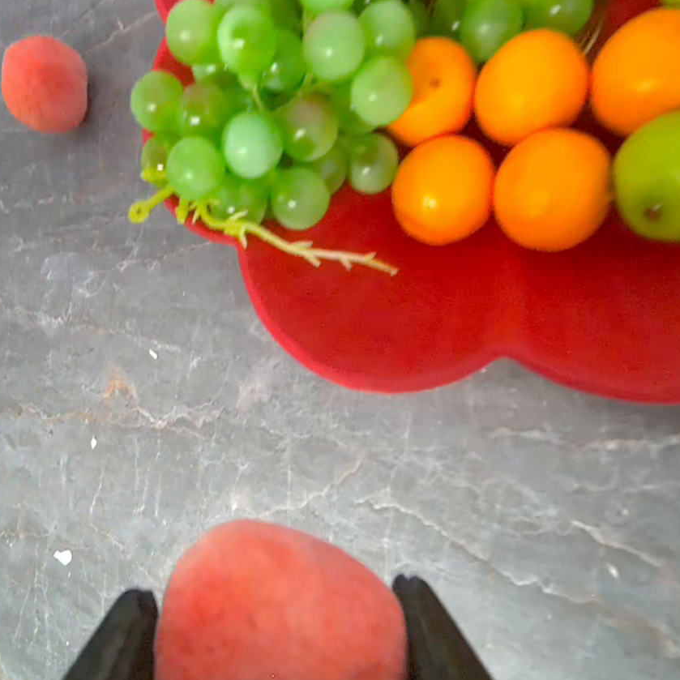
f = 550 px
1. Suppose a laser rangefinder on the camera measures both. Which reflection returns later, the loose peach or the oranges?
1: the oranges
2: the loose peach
2
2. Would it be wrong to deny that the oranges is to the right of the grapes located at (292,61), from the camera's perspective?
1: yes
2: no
1
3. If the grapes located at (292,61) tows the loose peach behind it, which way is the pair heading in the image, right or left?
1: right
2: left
1
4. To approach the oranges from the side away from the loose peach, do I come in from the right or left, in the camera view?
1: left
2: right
2
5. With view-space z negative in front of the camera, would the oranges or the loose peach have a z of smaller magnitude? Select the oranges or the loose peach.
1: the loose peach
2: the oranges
2
